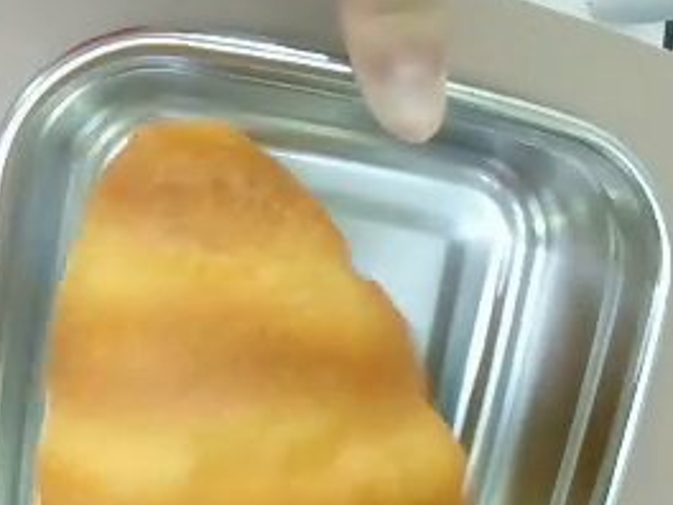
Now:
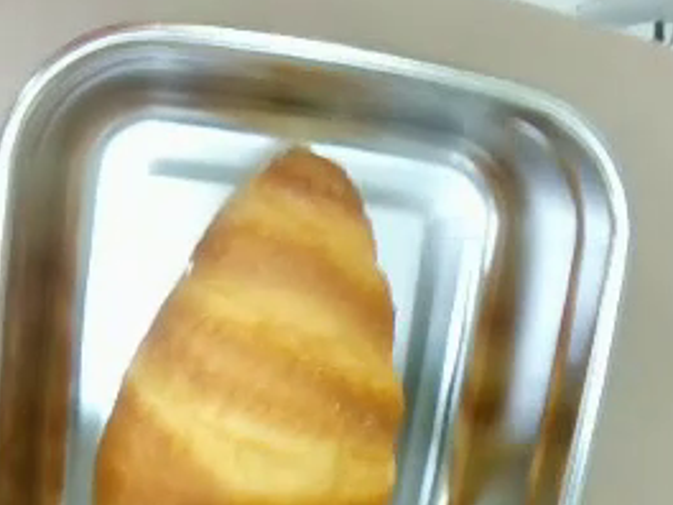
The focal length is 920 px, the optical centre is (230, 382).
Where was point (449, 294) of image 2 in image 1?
[471, 315]
